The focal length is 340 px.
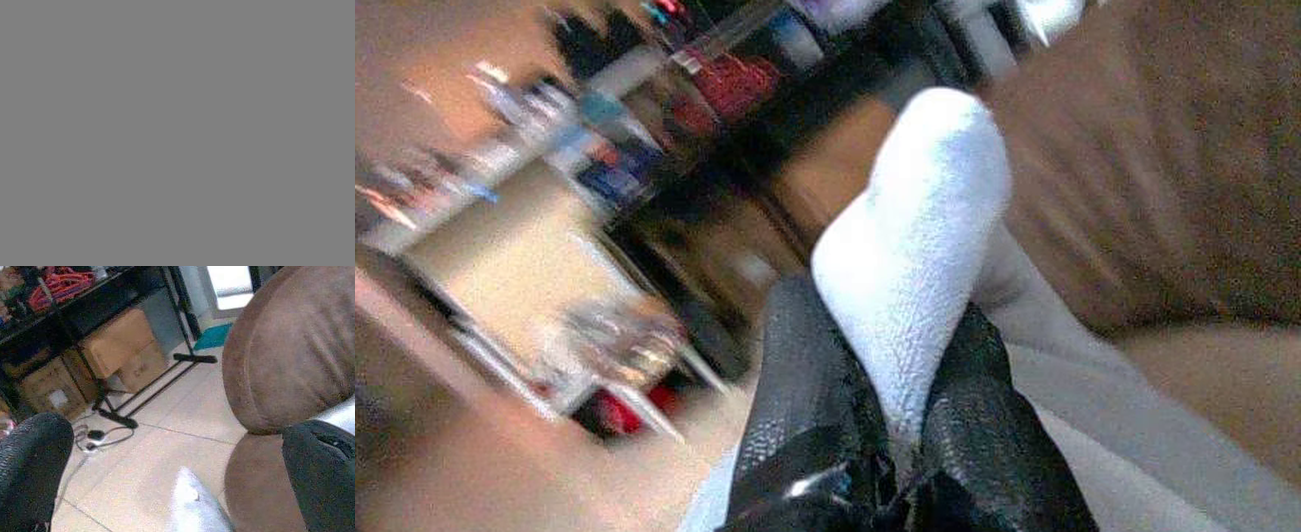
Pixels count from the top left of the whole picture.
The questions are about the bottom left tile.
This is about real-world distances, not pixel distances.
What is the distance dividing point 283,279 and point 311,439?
767mm

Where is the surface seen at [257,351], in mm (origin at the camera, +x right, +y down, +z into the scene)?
(169, -100, 738)

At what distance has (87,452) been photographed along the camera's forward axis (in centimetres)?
170.4

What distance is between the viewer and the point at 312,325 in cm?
74.4

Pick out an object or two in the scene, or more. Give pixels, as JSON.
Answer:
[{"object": "dark shelf rack", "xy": [86, 291]}, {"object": "tiled floor", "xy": [127, 479]}]

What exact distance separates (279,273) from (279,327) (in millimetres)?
153

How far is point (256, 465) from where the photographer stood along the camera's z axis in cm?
72.2

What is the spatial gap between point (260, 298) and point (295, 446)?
74.2 cm

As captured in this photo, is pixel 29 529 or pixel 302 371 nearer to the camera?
pixel 29 529

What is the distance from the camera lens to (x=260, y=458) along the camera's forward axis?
0.733 meters

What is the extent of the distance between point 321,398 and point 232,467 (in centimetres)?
25.3

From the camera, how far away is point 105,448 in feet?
5.592

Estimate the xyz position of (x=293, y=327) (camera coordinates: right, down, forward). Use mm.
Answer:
(244, -151, 741)

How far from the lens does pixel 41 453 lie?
0.242 ft

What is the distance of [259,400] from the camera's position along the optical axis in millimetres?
753

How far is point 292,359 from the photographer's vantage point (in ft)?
2.447

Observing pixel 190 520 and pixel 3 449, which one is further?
pixel 190 520

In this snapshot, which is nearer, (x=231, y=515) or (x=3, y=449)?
(x=3, y=449)
